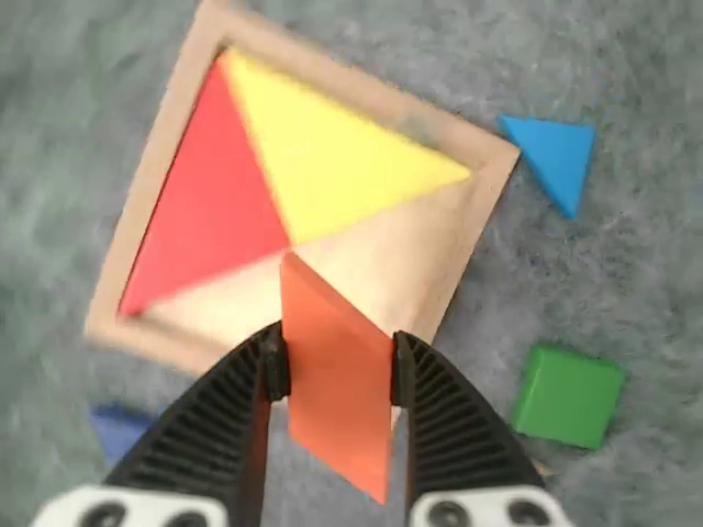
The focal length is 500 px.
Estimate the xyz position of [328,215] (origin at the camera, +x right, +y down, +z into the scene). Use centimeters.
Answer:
(-0.7, -1.6, 18.7)

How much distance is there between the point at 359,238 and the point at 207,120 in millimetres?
71

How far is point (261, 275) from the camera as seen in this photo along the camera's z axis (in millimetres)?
197

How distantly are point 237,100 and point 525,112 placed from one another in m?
0.108

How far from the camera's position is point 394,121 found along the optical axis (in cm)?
18.1

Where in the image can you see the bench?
(615, 275)

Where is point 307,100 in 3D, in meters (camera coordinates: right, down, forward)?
(-0.014, -0.057, 0.180)

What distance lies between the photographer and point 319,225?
188 mm

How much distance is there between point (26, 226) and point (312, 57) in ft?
0.426

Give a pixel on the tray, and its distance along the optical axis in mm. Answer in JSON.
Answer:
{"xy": [385, 246], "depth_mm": 194}

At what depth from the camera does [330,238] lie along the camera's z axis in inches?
7.58

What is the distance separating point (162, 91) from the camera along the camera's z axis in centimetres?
18.9

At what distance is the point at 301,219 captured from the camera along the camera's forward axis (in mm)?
187

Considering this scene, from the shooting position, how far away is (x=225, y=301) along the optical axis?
0.199m

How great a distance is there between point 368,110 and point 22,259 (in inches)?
5.85

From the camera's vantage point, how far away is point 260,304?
0.654 ft
